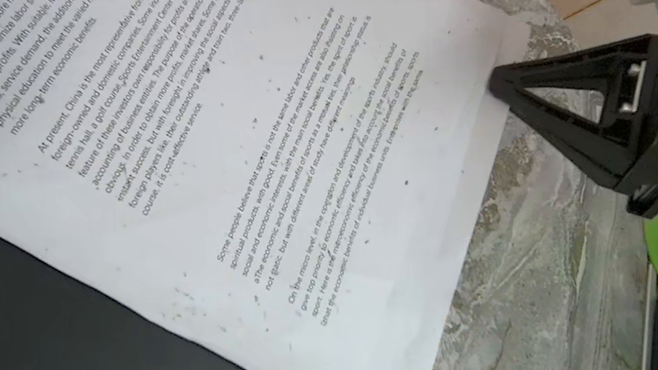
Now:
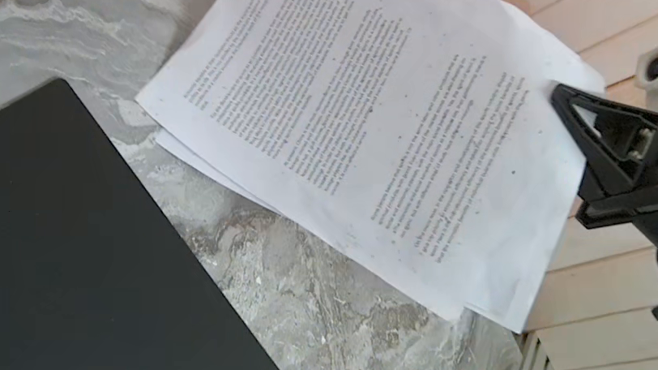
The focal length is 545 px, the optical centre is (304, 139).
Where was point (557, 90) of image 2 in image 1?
moved
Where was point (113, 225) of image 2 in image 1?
out of view
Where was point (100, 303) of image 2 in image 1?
out of view
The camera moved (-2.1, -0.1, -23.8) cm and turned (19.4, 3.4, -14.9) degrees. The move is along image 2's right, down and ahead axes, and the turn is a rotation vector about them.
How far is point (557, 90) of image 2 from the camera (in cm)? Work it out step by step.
In image 1: it moved, so can't triangulate
Estimated depth ≈ 39.7 cm
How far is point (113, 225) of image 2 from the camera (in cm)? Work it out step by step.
In image 1: out of view, so can't triangulate
Estimated depth ≈ 37.5 cm
